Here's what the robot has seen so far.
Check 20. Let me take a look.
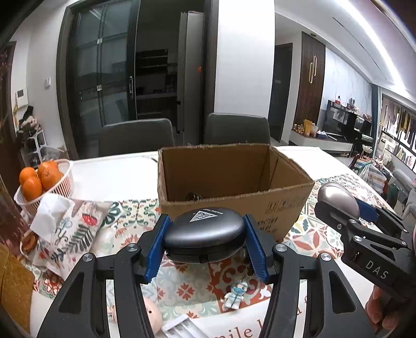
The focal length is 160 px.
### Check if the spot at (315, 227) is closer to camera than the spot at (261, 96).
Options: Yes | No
Yes

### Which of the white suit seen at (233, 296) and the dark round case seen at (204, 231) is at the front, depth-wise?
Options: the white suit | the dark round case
the dark round case

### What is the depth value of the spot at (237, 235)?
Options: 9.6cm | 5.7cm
9.6cm

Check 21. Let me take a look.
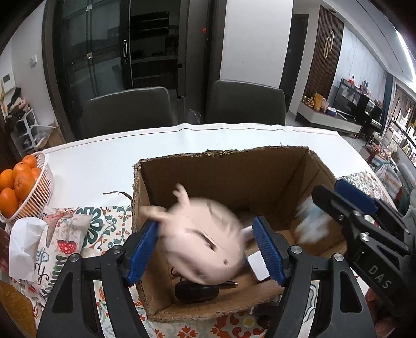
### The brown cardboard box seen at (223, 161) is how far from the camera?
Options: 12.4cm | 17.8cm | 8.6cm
17.8cm

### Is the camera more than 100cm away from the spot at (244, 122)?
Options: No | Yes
No

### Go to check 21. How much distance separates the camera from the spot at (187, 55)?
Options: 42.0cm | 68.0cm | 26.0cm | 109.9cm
109.9cm

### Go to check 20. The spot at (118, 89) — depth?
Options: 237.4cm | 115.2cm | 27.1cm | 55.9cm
115.2cm

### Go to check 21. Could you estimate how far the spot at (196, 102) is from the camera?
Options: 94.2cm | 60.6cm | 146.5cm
146.5cm

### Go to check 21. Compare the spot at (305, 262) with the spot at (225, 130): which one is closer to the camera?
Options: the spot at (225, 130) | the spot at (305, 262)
the spot at (305, 262)

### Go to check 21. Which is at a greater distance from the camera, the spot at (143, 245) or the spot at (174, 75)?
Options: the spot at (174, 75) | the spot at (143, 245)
the spot at (174, 75)

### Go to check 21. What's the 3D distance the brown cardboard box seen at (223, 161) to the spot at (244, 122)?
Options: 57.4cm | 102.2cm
57.4cm

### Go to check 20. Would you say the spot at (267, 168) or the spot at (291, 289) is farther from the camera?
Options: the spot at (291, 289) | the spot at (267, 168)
the spot at (267, 168)

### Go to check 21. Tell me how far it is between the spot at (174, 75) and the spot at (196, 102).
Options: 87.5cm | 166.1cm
166.1cm

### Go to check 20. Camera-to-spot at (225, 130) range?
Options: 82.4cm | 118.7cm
82.4cm

